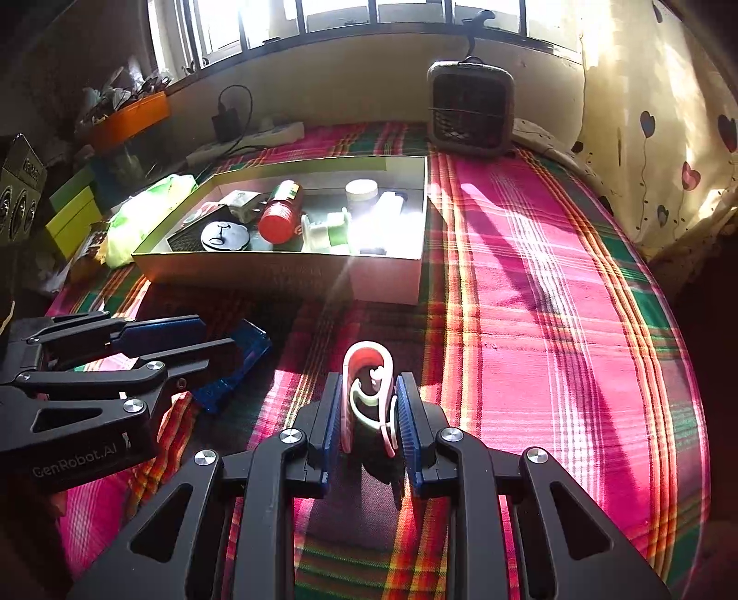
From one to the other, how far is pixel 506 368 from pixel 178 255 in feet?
0.73

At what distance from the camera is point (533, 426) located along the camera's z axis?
0.11 meters

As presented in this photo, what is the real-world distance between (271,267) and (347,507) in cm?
13.5

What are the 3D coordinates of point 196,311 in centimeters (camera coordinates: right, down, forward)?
(-12.4, 0.1, 18.0)

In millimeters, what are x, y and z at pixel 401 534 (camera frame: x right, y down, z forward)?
(14, 92, 89)

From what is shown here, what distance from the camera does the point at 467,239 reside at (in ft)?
0.67

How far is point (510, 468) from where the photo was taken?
0.07 meters

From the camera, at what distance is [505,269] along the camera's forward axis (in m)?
0.18

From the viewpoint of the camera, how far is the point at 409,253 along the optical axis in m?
0.19

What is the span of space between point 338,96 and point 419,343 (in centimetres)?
53.7

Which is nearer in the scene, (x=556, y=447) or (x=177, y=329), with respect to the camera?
(x=556, y=447)

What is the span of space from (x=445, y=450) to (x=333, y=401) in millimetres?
44

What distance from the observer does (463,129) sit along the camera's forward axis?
11.89 inches

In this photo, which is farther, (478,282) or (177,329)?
(478,282)

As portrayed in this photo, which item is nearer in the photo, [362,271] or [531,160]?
[362,271]

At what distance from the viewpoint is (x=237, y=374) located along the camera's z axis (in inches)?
5.32

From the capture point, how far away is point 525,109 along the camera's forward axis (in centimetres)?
37.7

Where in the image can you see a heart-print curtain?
(669, 139)
